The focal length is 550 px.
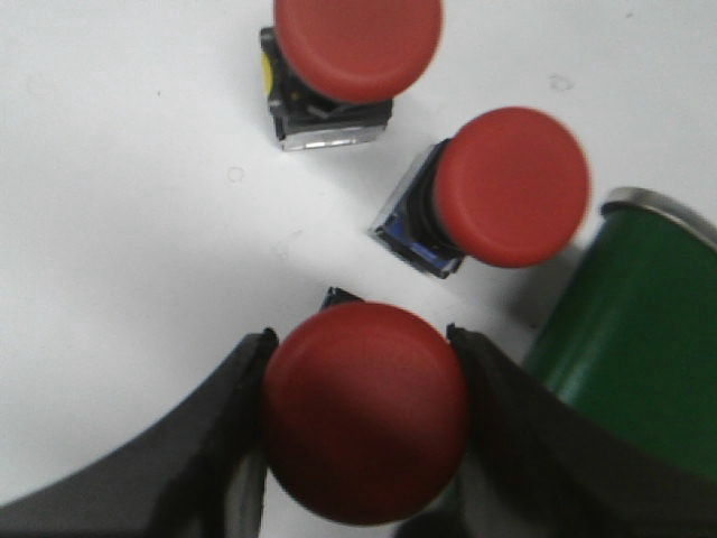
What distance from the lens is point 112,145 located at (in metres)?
0.18

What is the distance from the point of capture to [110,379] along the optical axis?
0.18 m

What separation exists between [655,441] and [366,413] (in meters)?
0.09

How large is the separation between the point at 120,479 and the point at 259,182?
136mm

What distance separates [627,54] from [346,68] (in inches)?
5.99

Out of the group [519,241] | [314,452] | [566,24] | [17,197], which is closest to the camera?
[314,452]

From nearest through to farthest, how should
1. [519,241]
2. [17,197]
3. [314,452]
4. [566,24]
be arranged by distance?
[314,452] < [519,241] < [17,197] < [566,24]

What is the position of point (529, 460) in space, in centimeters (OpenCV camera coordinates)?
(2.4, 3.1, 8.0)

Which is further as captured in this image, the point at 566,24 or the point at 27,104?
the point at 566,24

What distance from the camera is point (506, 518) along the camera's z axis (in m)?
0.09

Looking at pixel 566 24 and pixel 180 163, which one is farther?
pixel 566 24

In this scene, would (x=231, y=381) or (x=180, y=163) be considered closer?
(x=231, y=381)

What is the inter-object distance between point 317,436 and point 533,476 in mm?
38

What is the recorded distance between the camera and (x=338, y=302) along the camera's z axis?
182mm

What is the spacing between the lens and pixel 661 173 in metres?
0.22

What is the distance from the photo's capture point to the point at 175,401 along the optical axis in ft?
0.61

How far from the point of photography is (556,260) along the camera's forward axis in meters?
0.21

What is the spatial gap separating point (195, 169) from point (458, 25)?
111mm

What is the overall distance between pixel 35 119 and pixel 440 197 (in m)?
0.14

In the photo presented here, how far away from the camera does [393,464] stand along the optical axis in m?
0.10

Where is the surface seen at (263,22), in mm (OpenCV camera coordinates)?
(-34, -78, 194)

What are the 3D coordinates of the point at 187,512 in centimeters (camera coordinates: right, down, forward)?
(-2.0, 3.1, 6.5)

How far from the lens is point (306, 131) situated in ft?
0.56
